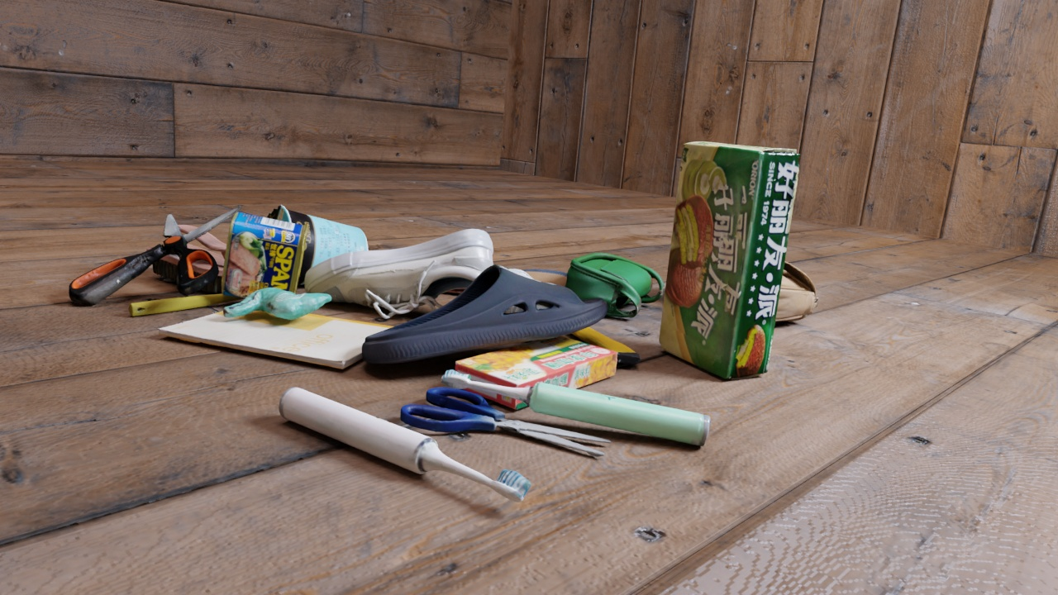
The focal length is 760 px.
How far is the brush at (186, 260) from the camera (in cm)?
97.5
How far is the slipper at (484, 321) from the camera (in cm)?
76.8
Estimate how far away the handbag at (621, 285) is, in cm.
105.5
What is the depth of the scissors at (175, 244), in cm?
90.1
